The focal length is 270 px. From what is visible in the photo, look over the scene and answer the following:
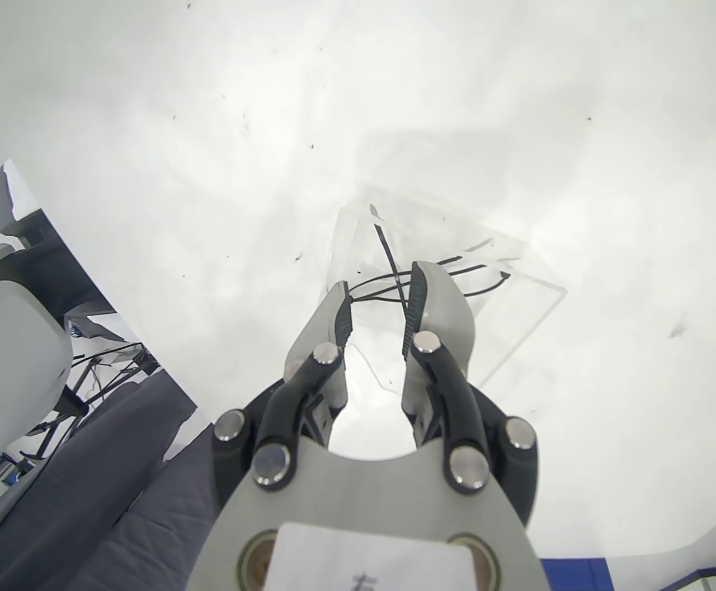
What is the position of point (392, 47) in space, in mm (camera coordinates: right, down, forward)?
(11, -93, 102)

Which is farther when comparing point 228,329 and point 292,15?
point 228,329

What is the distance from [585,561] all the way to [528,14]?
62.8 centimetres

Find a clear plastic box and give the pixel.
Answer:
(498, 331)

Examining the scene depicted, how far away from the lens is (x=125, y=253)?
7.32 inches

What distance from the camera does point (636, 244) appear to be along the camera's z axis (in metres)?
0.123

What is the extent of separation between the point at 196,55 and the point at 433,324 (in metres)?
0.158

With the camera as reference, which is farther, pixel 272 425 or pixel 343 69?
pixel 343 69

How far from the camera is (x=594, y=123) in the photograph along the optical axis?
10.3 centimetres

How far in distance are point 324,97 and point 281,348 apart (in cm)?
16.8

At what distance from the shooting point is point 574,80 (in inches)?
3.83

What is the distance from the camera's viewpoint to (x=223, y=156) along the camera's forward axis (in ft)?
0.448

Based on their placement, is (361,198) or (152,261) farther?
(152,261)

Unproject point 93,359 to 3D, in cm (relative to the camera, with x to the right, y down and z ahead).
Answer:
(-179.6, 49.8, 161.2)

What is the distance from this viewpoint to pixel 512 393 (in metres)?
0.188

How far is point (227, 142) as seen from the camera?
0.132m

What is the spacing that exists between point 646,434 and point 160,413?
93.1 centimetres

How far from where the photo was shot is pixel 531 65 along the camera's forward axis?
9.8 centimetres
